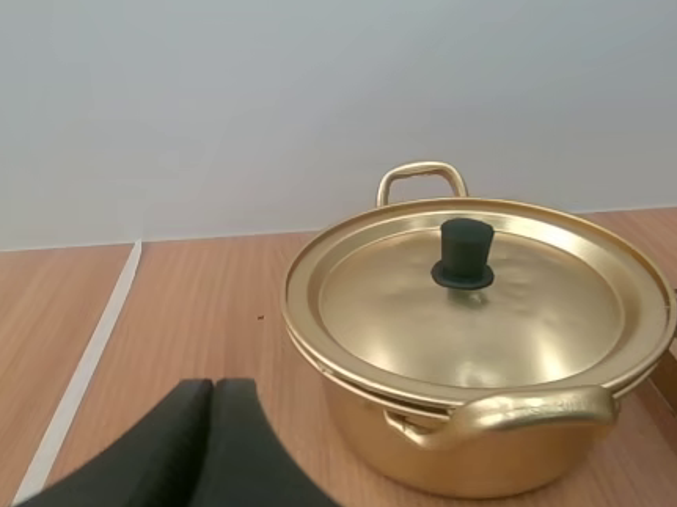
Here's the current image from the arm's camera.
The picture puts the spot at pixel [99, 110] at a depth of 44.5 cm.
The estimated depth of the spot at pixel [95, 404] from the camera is 33.0 cm.
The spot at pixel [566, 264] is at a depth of 30.2 cm.
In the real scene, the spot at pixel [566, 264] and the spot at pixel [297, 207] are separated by 24.1 cm, point to point.
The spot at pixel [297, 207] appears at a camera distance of 49.2 cm.
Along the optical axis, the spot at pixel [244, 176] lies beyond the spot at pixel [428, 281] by 19.4 cm.
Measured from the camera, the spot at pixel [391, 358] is 24.8 cm away.
